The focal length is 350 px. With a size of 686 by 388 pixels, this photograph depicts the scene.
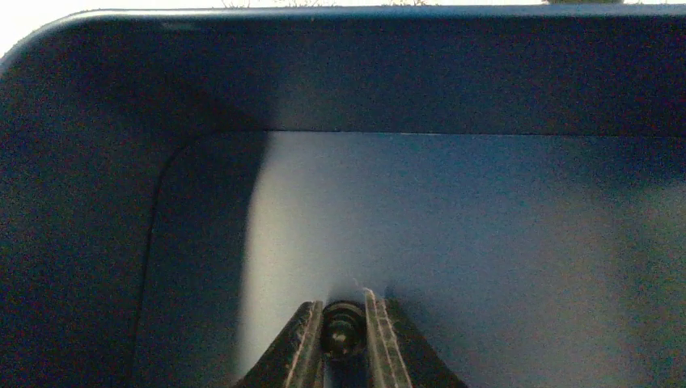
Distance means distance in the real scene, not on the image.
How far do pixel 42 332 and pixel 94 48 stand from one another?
2.30 inches

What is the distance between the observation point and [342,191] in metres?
0.11

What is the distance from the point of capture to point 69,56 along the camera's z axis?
6.4 centimetres

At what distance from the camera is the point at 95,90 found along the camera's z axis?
7.3 centimetres

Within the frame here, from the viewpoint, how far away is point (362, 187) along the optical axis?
10.7cm

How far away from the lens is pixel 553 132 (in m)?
0.10

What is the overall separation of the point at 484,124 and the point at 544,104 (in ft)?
0.06

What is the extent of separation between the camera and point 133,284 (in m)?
0.10

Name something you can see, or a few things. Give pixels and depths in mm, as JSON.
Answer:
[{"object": "blue tray", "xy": [404, 73], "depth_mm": 74}]

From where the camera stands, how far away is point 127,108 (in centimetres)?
8.3

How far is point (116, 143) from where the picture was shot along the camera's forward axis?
0.09 m

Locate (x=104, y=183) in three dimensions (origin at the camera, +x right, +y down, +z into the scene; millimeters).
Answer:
(-59, -3, 85)

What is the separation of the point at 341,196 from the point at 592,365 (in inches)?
3.31

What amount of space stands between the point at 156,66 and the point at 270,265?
60 mm

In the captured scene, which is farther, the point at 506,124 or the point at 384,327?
the point at 506,124

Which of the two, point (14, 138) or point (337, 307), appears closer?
point (14, 138)

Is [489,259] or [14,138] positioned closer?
[14,138]

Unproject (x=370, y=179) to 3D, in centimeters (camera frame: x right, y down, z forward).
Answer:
(0.8, -0.5, 10.8)
